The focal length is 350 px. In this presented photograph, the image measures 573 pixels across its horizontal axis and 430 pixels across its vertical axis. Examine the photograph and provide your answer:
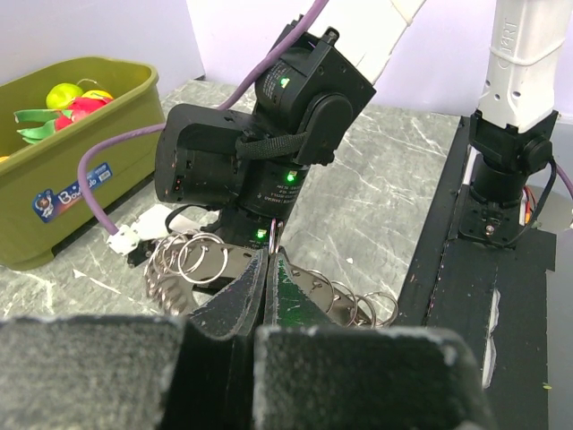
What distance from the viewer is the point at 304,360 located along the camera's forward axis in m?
0.032

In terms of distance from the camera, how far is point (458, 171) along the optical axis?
57.6 cm

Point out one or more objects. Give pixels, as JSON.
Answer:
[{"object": "rings", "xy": [192, 260]}]

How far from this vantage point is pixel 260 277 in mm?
110

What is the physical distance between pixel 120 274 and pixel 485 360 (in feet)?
1.513

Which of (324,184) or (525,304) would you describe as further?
(324,184)

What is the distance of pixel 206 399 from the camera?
0.159ft

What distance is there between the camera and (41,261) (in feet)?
1.686

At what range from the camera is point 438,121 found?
685 mm

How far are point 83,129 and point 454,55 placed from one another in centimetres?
66.2

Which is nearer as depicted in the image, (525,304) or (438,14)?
(525,304)

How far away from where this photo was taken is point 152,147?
604 millimetres

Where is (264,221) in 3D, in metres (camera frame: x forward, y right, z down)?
(0.299, -0.018, 0.004)

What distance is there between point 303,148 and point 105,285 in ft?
1.230

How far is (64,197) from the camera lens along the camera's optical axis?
49.4cm

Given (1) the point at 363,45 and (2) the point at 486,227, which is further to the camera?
(2) the point at 486,227

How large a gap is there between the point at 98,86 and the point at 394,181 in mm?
588

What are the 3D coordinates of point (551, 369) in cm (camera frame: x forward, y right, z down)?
(34.1, 26.2, 15.0)
